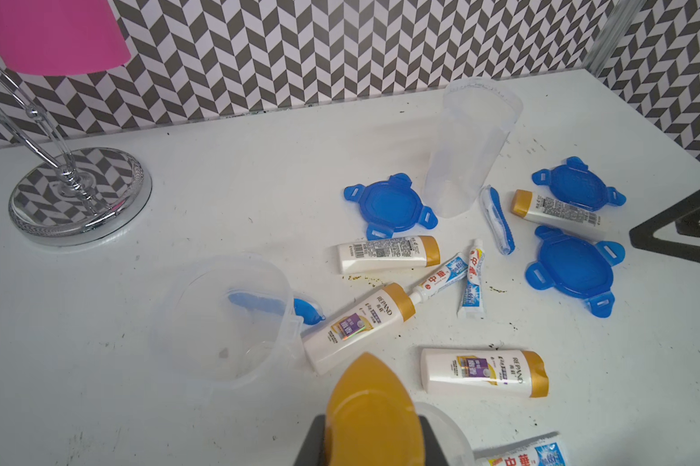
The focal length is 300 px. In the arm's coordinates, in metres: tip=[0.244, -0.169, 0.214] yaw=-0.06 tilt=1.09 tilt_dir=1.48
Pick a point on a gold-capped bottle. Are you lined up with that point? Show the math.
Gold-capped bottle: pixel (367, 386)
Where the gripper would land if lowered vertically: (357, 426)
Error right in the image ≈ 0.002 m
Error up in the image ≈ 0.006 m
Image right, in the arm's axes = (cos(yaw), sin(yaw)) = (cos(-0.06), sin(-0.06)) = (0.998, -0.060)
Image up, in the arm's axes = (-sin(yaw), cos(yaw)) = (0.060, 0.998)
Move = error right · image right + error up · image up = 0.002 · (0.998, -0.060) + 0.006 · (0.060, 0.998) = (0.002, 0.006) m
New position = tip + move = (0.244, -0.169) + (0.002, 0.006) = (0.246, -0.163) m
Distance to move = √(0.002² + 0.006²) = 0.006 m
Lined up (within 0.02 m)? 0.006 < 0.02, so yes
